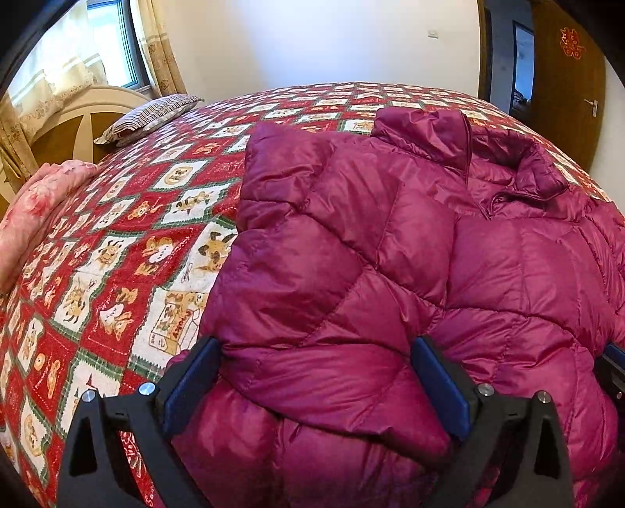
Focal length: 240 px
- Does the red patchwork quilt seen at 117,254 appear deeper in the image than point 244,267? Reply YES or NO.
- YES
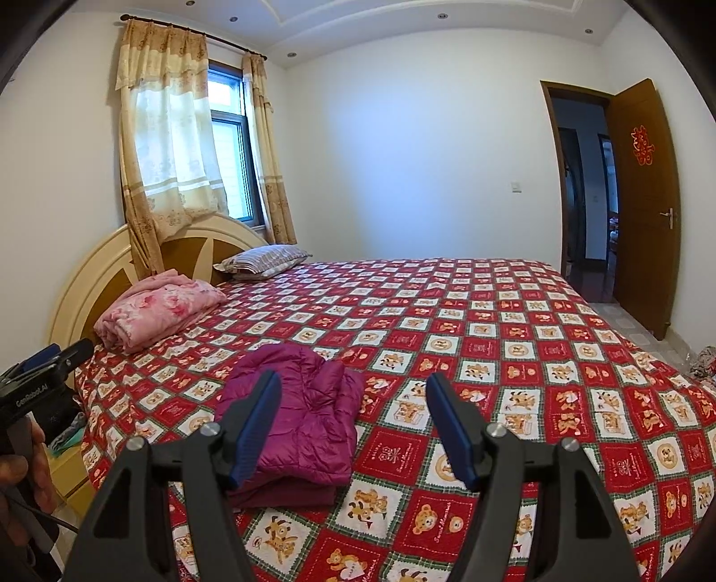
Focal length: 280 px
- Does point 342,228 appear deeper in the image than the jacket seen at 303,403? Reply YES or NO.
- YES
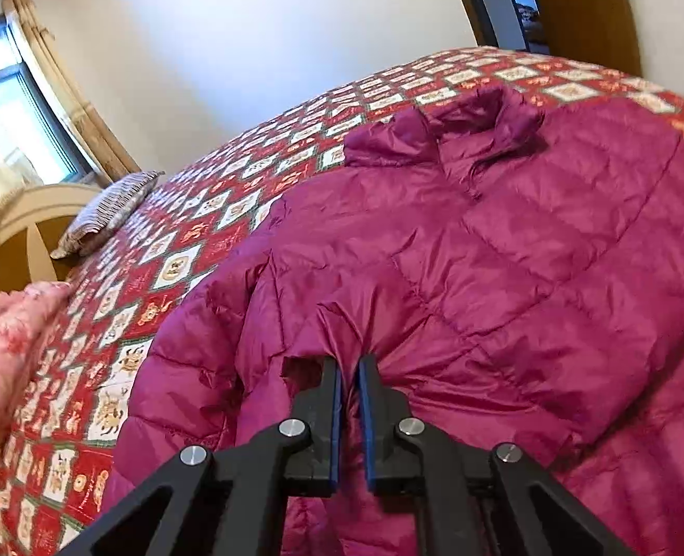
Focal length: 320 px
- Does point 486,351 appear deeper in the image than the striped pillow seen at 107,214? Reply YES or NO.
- NO
